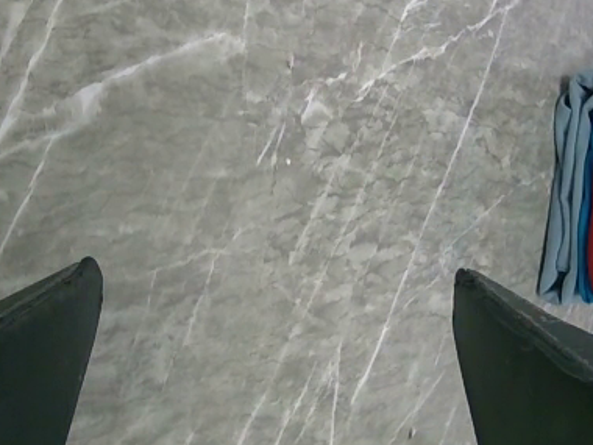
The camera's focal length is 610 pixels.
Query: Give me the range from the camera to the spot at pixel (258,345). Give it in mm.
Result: 351 millimeters.
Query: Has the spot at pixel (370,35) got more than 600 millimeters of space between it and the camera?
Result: No.
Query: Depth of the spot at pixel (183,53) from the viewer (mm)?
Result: 295 millimeters.
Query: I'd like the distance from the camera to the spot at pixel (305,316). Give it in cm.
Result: 37.4 centimeters.
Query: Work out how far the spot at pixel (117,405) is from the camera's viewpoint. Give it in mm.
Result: 295 millimeters.
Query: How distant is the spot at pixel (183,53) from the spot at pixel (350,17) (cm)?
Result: 12.2 centimeters.
